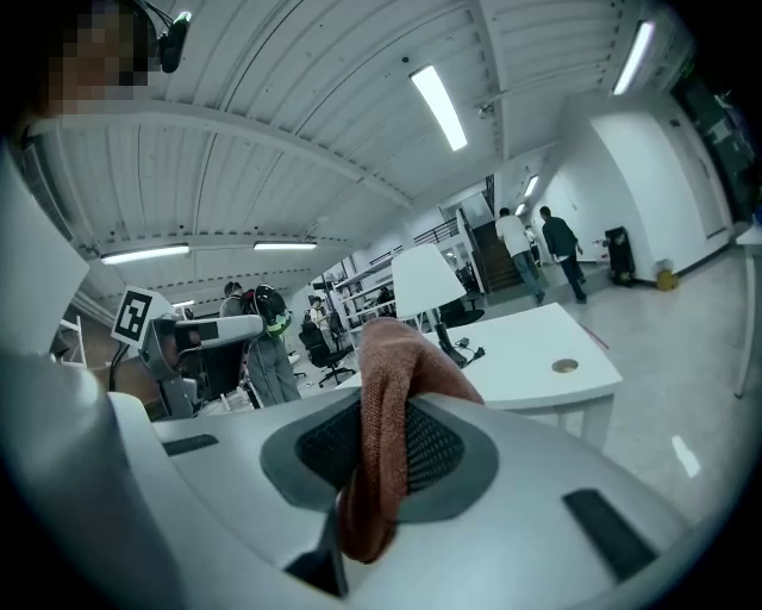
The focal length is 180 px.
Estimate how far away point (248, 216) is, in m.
2.17
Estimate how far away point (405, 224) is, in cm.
365.0
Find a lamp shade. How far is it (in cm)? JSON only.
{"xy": [426, 282], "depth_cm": 45.4}
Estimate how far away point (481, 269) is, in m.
4.67
